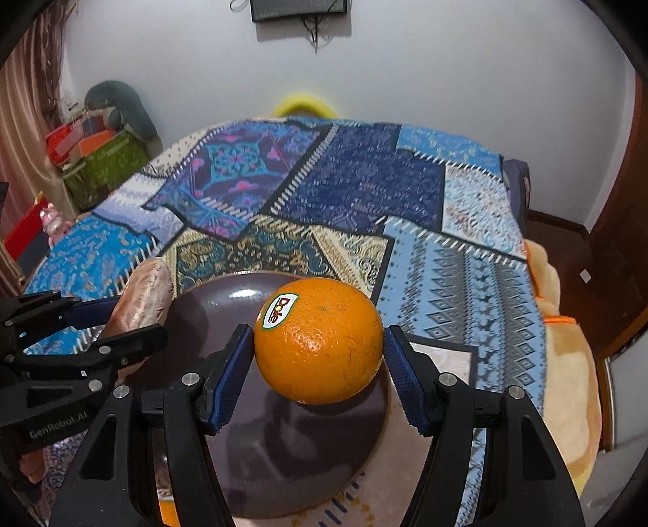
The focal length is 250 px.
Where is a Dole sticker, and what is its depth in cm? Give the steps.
Pixel: (282, 304)
Opposite edges: (266, 329), (289, 293)
Apparent span = √((289 - 266)² + (329 - 293)²) = 43 px
Actual span ≈ 1.9 cm
Distance = focal length × actual span / apparent span = 250 × 1.9 / 43 = 11.0 cm
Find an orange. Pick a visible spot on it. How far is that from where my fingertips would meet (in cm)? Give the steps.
Where the fingertips would meet: at (318, 337), depth ≈ 12.9 cm
Orange: at (318, 332), depth ≈ 9.7 cm
Ahead = object depth - fingertip depth = 9.7 - 12.9 = -3.2 cm
Right of the fingertips ≈ 0.0 cm
Down from the fingertips ≈ -1.1 cm
Distance = √(ahead² + right² + down²) = √((-3.2)² + 0.0² + (-1.1)²) = 3.4 cm
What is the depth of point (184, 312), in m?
0.193
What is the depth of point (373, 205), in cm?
28.8
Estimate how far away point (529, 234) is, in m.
1.086
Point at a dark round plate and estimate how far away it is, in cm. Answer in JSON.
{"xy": [284, 456], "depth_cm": 12.6}
